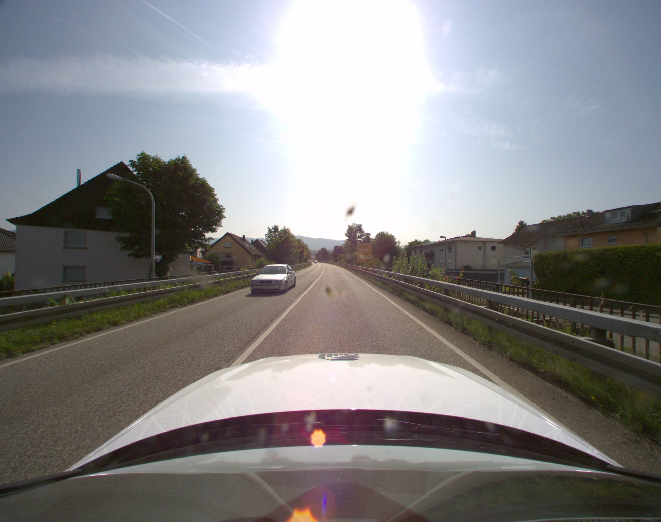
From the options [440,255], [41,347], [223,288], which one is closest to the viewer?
[41,347]

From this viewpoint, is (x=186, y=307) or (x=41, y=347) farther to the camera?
(x=186, y=307)

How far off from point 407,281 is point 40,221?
95.0 ft

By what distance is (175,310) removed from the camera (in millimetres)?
8120

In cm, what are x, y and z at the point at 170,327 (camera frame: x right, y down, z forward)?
(-398, 161, 598)

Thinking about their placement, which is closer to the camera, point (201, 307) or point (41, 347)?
point (41, 347)

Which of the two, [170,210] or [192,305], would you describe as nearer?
[192,305]

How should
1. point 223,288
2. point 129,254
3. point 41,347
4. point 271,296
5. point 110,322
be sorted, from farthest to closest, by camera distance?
point 129,254 → point 223,288 → point 271,296 → point 110,322 → point 41,347

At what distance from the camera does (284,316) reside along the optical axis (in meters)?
6.90

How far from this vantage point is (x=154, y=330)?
569cm

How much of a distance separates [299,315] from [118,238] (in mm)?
25934

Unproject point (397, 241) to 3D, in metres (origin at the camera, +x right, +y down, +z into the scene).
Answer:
(17.99, -5.17, 71.68)

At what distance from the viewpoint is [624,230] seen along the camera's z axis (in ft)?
84.4

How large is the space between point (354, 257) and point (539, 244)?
2711 cm

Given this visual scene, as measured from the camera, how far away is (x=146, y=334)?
17.6 feet

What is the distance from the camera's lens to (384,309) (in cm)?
770

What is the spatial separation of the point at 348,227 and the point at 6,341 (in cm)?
5420

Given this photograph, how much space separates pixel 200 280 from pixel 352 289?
748 centimetres

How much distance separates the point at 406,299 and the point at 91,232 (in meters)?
28.1

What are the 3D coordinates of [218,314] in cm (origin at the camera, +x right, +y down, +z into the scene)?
(-348, 163, 739)

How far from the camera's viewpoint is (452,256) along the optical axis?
53.4m

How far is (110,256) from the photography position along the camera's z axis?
23.2 metres

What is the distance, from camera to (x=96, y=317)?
5.94 m
